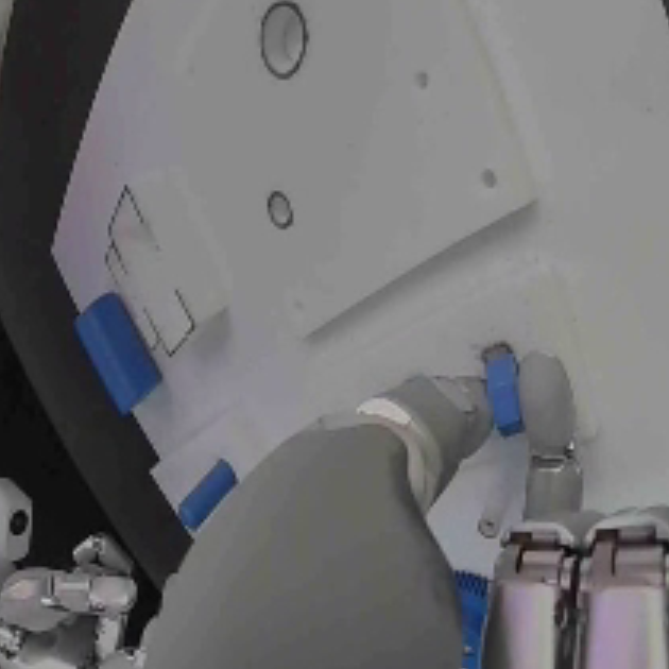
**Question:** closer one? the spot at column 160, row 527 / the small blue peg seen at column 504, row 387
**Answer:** the small blue peg seen at column 504, row 387

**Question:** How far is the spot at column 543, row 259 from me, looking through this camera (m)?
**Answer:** about 0.127 metres

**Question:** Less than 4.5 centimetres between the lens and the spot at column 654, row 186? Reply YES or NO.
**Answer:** NO

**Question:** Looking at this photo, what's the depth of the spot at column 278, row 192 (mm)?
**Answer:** about 171 millimetres

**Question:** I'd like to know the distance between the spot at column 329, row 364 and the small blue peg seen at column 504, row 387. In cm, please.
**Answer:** about 9.0 centimetres

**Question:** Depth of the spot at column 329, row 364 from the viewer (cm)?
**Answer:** about 19.8 centimetres

